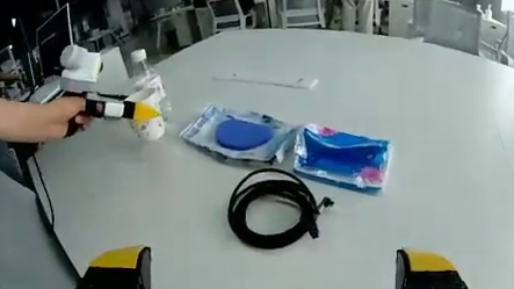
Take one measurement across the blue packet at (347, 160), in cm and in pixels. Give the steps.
Real span ~ 14.0 cm
Opposite edges: (293, 149), (388, 169)
Span in the image = sqrt((388 - 293)**2 + (169 - 149)**2) = 97 px
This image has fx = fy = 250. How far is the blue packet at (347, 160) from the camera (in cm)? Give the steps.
Distance from the camera = focal length * real span / span in the image = 250 * 14.0 / 97 = 36.1 cm
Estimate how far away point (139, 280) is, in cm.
7.6
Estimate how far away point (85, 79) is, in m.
0.285
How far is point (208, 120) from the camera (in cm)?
47.4
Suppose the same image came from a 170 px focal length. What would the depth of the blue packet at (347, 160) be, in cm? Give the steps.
Distance from the camera = focal length * real span / span in the image = 170 * 14.0 / 97 = 24.5 cm
